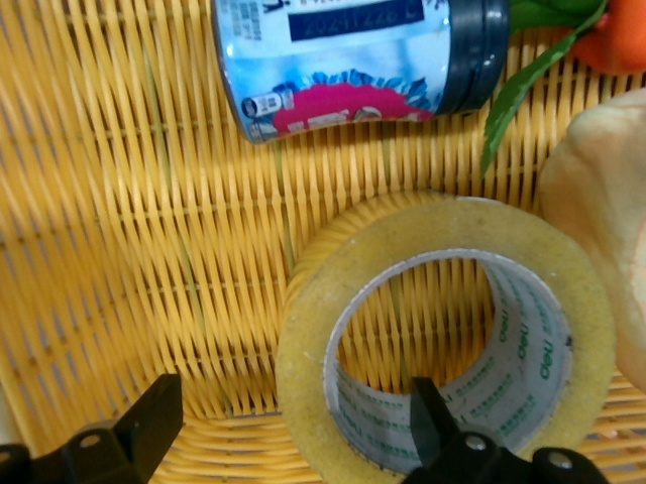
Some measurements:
- lateral correction for the tape: 9 cm right
- end effector to the brown basket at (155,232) axial: 1 cm
- gripper-frame in-plane end effector move to the brown basket: 6 cm left, 6 cm up
